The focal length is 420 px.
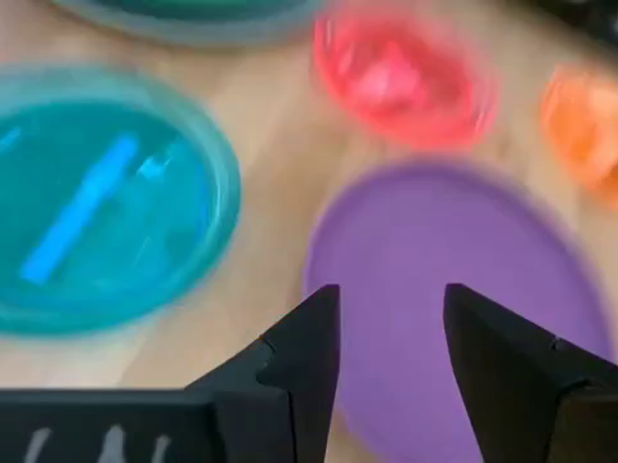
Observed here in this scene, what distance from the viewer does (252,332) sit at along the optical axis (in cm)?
21.6

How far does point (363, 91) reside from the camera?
0.309 m

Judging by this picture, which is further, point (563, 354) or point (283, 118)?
point (283, 118)

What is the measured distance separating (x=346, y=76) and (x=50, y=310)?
0.238m

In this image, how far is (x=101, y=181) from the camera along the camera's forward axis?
0.234 meters

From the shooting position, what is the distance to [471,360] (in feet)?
0.270

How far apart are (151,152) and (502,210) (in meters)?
0.236

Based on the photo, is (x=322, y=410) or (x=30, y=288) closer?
(x=322, y=410)

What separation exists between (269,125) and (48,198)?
12.9 cm

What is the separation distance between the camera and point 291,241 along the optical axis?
243 millimetres

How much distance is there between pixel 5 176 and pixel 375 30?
0.911 ft

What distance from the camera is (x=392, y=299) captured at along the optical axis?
0.240m

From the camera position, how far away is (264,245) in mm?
238

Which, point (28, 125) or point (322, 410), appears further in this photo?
point (28, 125)

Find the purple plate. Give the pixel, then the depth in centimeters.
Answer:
[408, 304], 24.1 centimeters

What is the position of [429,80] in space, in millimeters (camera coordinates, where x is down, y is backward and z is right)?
(-124, -333, 99)

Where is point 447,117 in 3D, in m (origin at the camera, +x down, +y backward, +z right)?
(-0.090, -0.319, 0.109)

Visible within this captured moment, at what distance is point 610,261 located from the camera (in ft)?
0.961
